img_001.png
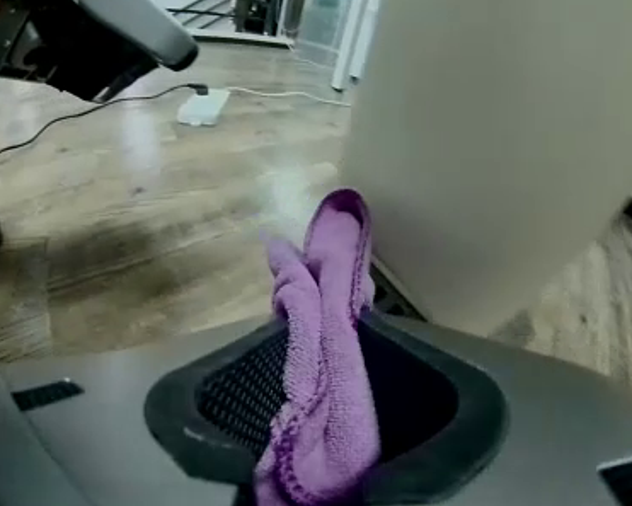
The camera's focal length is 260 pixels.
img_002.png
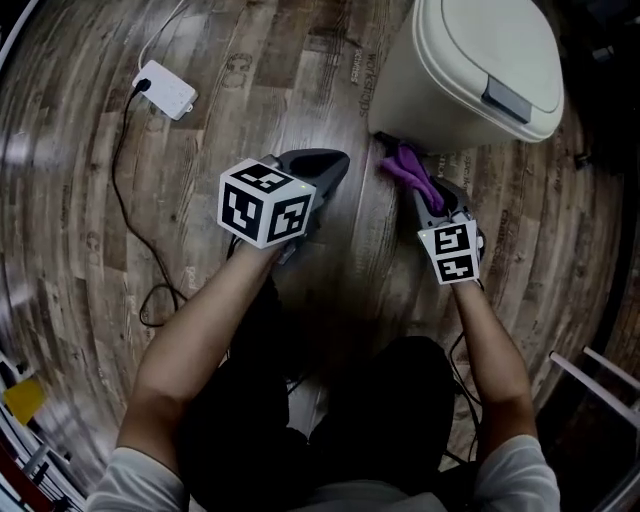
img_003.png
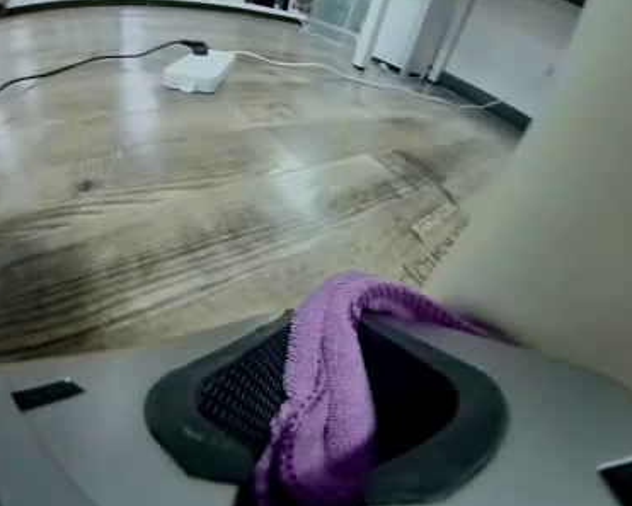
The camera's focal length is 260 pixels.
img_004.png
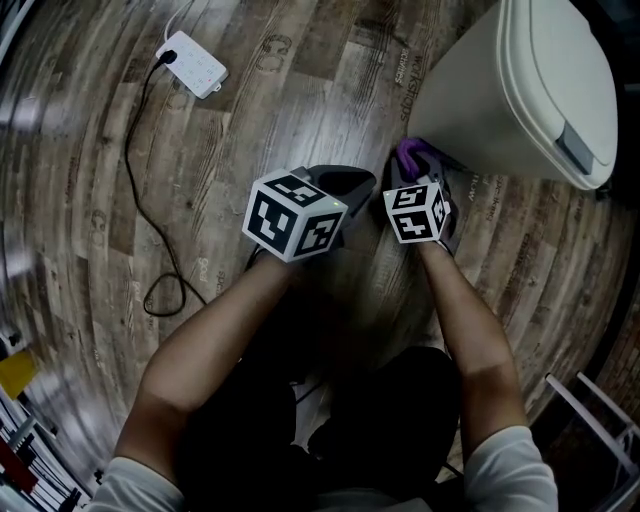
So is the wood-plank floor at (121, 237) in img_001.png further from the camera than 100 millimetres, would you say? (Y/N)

Y

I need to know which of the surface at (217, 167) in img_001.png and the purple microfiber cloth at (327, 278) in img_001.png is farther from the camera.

the surface at (217, 167) in img_001.png

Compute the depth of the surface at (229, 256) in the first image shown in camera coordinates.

297 millimetres

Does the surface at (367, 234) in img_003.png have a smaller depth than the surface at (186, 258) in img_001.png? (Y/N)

Y

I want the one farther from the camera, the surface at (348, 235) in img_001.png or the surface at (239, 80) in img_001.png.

the surface at (239, 80) in img_001.png

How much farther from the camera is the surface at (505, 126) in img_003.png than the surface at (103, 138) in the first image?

534 millimetres

